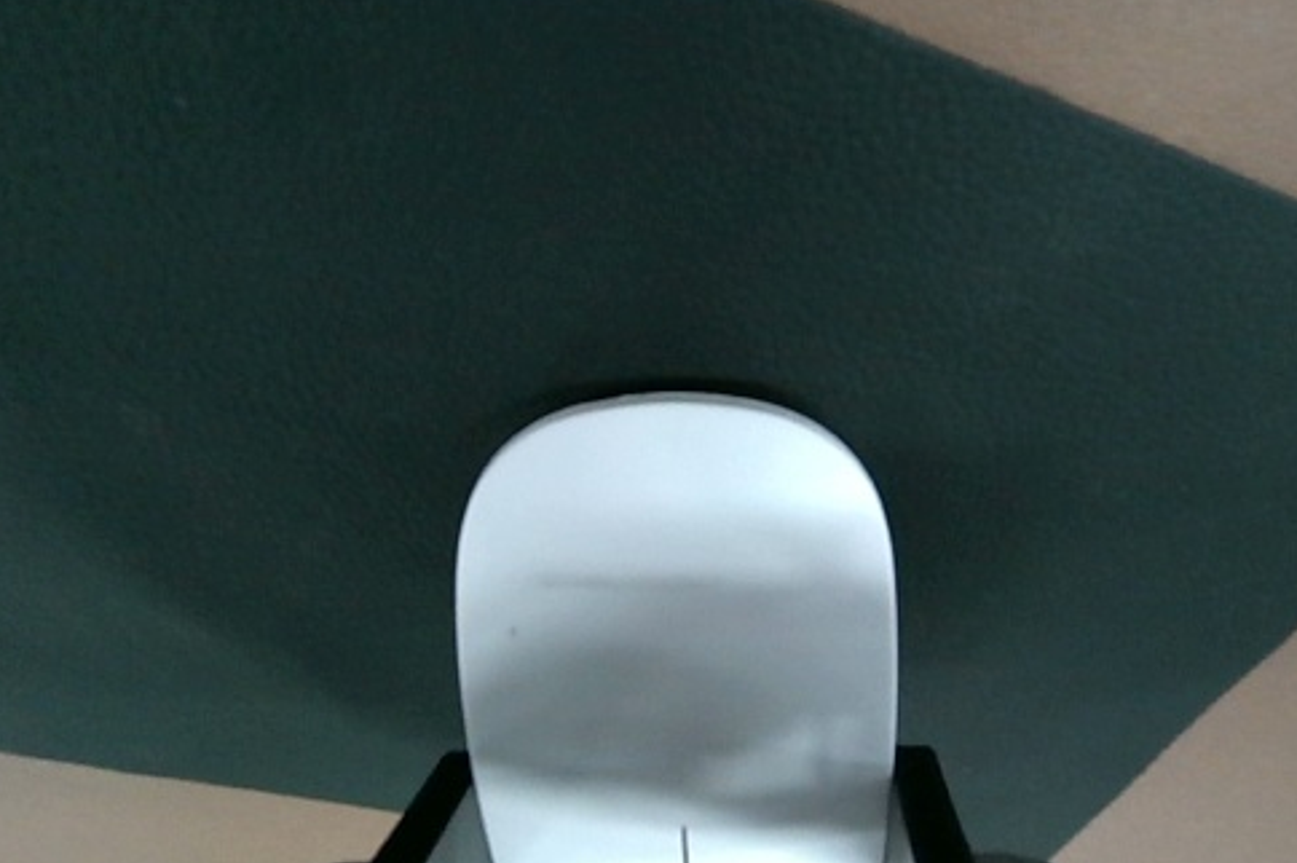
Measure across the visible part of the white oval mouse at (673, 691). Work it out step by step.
True size ≈ 6.0 cm
Edges: (462, 691), (896, 691)
Size in the image = 896 − 462 = 434 px
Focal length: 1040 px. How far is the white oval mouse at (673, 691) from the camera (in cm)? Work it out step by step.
Distance = focal length × true size ÷ size in the image = 1040 × 6.0 ÷ 434 = 14.4 cm
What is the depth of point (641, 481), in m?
0.133
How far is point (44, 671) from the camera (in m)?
0.167
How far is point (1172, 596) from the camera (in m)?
0.168
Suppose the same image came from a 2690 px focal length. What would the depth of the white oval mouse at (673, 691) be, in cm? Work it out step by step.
Distance = focal length × true size ÷ size in the image = 2690 × 6.0 ÷ 434 = 37.2 cm
